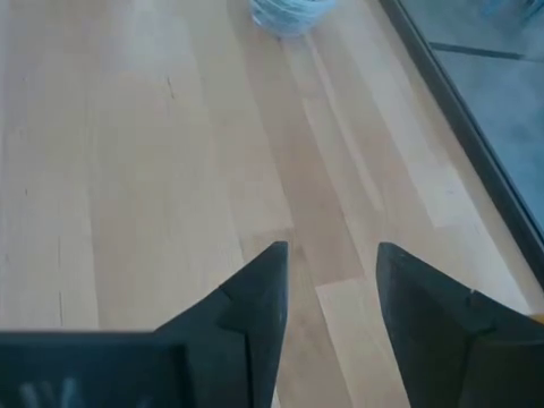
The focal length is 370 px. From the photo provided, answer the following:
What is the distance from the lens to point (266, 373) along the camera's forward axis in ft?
0.25

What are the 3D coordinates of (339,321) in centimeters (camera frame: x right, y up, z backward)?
(4.8, -8.4, -26.0)

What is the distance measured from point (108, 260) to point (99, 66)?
0.17 m

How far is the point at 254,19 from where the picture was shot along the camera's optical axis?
399mm

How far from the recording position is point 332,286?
27.2 centimetres

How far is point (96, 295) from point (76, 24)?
23.5 cm

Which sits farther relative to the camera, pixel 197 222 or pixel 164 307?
pixel 197 222

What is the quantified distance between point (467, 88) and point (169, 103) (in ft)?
8.32

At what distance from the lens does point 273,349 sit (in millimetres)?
81

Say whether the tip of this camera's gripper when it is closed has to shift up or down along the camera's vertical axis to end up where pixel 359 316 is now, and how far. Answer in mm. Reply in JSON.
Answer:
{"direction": "down", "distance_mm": 65}

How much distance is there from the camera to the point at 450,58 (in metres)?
2.46

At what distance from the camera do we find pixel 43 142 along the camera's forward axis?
259 millimetres

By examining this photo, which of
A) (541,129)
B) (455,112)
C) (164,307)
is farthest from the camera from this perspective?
(541,129)

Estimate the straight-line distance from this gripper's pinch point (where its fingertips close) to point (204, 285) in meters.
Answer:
0.15

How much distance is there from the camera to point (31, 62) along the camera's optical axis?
0.941 ft

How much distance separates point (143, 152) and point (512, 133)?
258.5cm

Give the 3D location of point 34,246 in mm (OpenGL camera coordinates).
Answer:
(-139, -25, -226)

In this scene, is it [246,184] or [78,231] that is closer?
[78,231]

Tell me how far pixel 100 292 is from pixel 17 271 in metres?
0.04

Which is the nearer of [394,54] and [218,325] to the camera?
[218,325]

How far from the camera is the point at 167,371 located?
36 millimetres

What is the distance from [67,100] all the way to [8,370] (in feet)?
0.94

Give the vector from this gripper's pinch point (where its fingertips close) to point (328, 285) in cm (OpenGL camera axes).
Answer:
(2.3, -4.2, -16.4)

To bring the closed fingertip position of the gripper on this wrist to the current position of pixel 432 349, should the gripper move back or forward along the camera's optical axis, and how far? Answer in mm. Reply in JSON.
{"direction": "back", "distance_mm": 39}

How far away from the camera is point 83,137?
270 millimetres

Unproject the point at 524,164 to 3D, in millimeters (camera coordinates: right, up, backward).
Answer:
(1519, 236, -2097)

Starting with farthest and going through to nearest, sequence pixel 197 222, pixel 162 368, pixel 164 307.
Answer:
pixel 197 222
pixel 164 307
pixel 162 368
